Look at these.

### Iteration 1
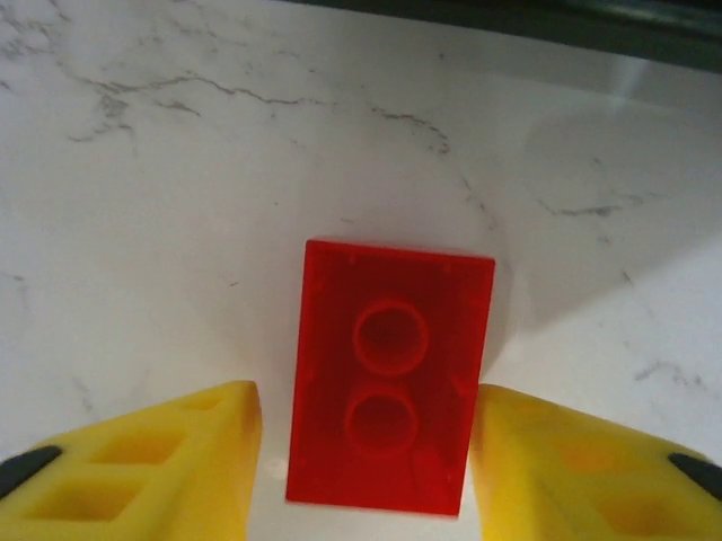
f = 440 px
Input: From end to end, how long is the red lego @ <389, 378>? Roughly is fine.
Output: ~0.05 meters

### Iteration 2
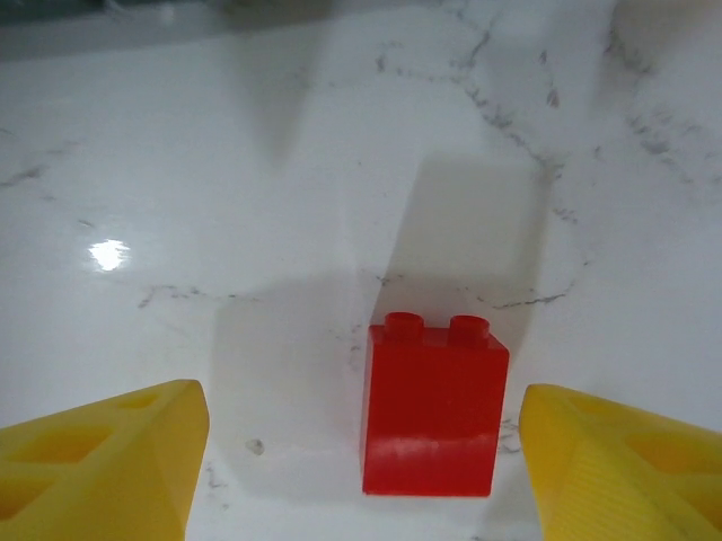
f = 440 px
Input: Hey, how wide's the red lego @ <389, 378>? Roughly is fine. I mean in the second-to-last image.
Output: ~0.03 meters
